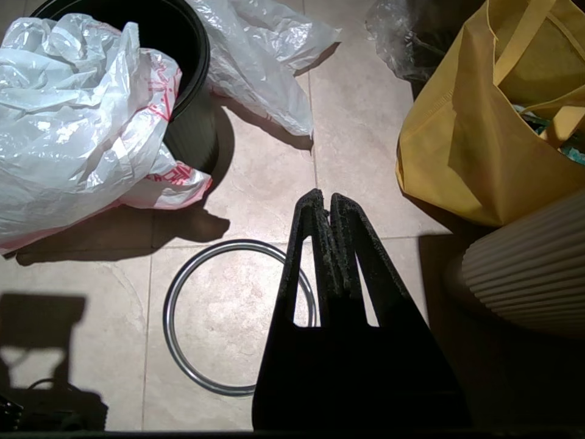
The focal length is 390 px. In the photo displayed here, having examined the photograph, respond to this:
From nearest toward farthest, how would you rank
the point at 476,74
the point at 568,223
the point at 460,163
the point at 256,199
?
the point at 568,223 → the point at 476,74 → the point at 460,163 → the point at 256,199

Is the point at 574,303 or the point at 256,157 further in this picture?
the point at 256,157

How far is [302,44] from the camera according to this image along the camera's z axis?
76.2 cm

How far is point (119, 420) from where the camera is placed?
61.7cm

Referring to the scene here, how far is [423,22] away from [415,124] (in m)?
0.237

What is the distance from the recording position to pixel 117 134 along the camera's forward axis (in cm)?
42.7

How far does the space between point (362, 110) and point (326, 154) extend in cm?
12.8

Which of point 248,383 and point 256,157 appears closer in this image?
point 248,383

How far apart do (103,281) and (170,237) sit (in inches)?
5.33

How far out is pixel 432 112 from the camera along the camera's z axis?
0.638 m

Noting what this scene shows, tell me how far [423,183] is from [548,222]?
0.270 m

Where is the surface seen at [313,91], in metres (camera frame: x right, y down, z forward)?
(0.043, -0.262, 0.809)

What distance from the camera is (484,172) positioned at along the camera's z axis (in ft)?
1.938

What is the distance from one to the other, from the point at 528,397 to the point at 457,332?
14.9 centimetres

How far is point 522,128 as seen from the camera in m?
0.431

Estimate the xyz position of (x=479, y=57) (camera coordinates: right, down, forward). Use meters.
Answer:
(0.231, -0.200, 0.481)

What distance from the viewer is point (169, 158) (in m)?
0.472

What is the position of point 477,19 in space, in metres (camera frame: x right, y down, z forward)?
(0.221, -0.240, 0.466)

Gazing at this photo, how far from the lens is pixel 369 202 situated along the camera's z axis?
737 mm

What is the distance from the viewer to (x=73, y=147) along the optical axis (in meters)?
0.418

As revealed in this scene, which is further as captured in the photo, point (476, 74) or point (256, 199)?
point (256, 199)

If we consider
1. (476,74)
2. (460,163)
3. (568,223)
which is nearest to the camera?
(568,223)

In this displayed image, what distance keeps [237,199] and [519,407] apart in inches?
23.37
